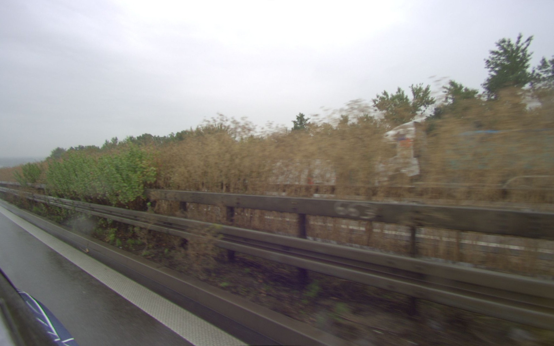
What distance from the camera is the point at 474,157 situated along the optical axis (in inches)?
118

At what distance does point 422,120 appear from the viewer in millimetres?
3385

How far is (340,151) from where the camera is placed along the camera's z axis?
3380 millimetres

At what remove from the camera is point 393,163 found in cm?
324

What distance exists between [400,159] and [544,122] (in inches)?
45.2

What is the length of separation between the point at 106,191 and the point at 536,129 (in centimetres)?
694

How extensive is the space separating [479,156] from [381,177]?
2.96ft

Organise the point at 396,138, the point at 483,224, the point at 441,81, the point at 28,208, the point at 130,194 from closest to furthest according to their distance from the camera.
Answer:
the point at 483,224
the point at 396,138
the point at 441,81
the point at 130,194
the point at 28,208

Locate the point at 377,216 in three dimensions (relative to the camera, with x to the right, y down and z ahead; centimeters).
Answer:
(101, 41, 276)

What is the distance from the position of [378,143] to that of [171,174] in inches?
169

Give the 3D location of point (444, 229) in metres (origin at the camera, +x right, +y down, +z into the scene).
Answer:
(1.55, 0.50, 2.61)

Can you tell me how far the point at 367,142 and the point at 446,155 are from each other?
0.81m

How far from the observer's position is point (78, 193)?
8.36 metres

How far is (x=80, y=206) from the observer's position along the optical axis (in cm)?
834

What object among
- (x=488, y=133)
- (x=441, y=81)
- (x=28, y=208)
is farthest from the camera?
(x=28, y=208)

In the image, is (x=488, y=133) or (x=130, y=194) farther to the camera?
(x=130, y=194)

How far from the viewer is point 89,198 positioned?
778 centimetres

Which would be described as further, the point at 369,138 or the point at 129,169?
the point at 129,169

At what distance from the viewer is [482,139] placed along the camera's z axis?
261 centimetres

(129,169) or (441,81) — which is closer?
(441,81)

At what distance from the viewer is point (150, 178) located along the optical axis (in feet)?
19.0

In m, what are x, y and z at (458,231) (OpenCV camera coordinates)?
(1.49, 0.46, 2.30)

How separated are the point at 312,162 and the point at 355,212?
0.83 metres
